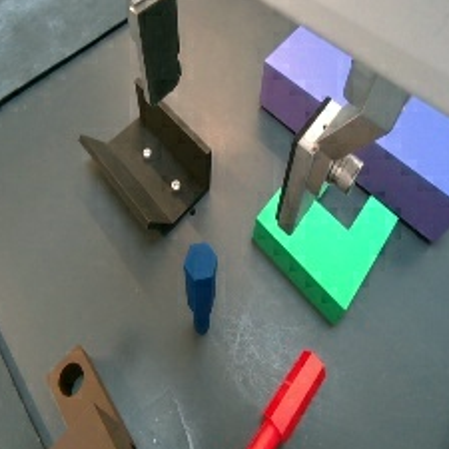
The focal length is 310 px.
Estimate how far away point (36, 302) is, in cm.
29.8
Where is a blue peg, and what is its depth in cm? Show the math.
Pixel: (198, 282)
Endpoints: (186, 288), (214, 288)
Apparent size = 214 − 186 = 28 px
Real size ≈ 1.9 cm
Depth = focal length × real size ÷ apparent size = 310 × 1.9 ÷ 28 = 21.0 cm
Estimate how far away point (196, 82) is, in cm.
43.2
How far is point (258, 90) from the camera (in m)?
0.425
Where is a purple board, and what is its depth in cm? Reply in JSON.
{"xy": [428, 154], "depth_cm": 30.5}
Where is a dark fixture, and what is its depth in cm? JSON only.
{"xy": [154, 168], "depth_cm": 36.0}
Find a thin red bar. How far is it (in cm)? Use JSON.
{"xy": [284, 408], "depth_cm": 24.1}
